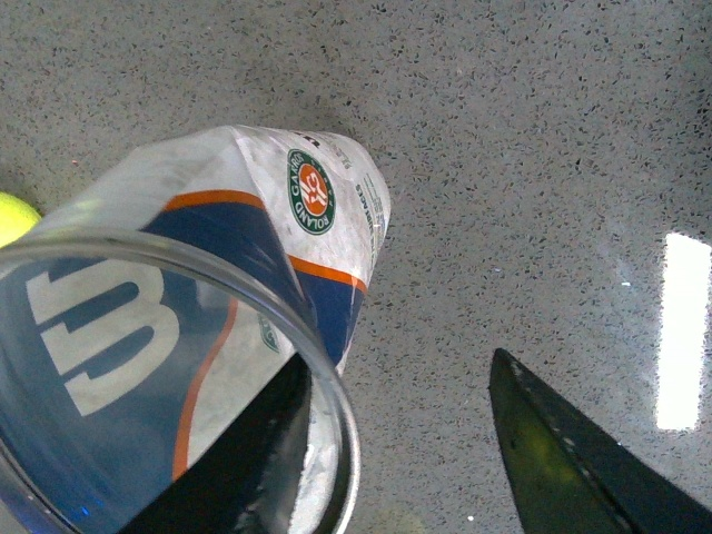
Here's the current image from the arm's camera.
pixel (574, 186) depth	23.8 cm
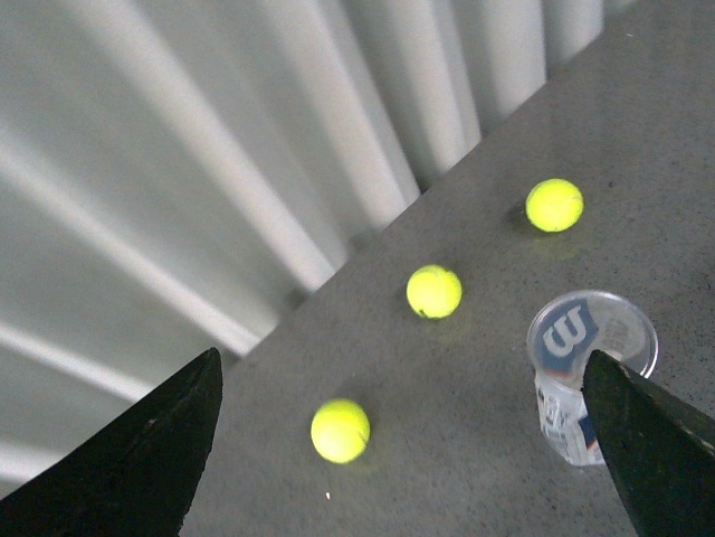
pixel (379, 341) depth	59.1 cm
